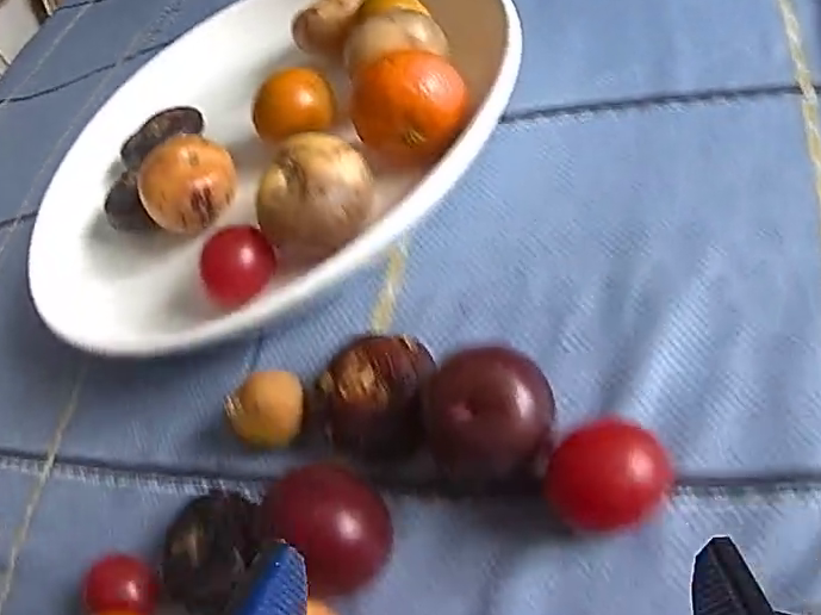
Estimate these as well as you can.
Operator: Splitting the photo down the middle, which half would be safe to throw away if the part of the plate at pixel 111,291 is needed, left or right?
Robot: right
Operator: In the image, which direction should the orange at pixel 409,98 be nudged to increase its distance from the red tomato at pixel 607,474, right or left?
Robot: left
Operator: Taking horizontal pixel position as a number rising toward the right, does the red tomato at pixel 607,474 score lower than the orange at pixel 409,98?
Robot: no
